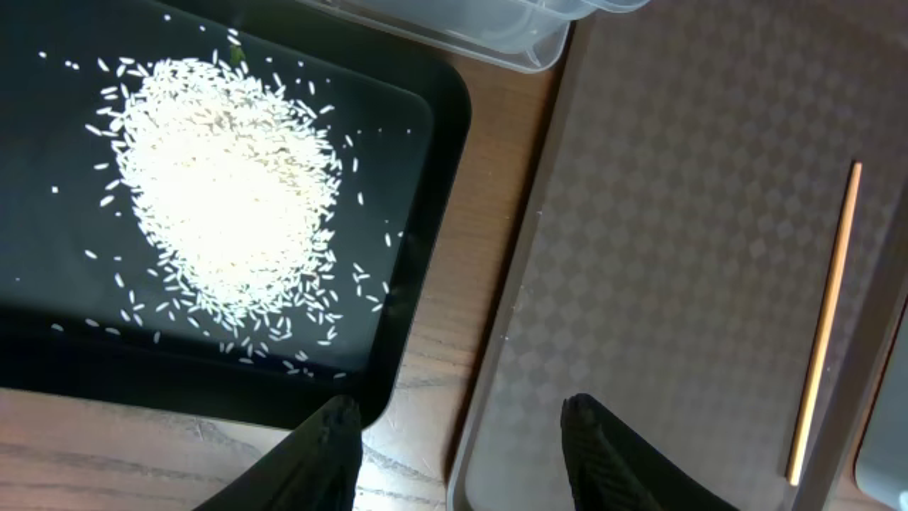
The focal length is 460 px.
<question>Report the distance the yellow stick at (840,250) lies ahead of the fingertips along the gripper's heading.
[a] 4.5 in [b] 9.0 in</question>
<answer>b</answer>
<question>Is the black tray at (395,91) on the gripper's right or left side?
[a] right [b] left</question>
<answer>b</answer>
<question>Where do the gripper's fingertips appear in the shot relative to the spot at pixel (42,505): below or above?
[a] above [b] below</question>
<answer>a</answer>
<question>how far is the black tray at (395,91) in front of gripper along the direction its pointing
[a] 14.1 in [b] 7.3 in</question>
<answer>b</answer>
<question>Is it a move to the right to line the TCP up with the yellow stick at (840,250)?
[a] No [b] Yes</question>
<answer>b</answer>
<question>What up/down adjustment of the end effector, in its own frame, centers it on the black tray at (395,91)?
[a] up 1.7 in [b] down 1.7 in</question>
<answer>a</answer>
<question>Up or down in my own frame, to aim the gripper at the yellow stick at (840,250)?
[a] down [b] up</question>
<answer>a</answer>
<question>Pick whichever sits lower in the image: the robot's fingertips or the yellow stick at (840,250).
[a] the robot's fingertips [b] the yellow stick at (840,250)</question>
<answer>a</answer>
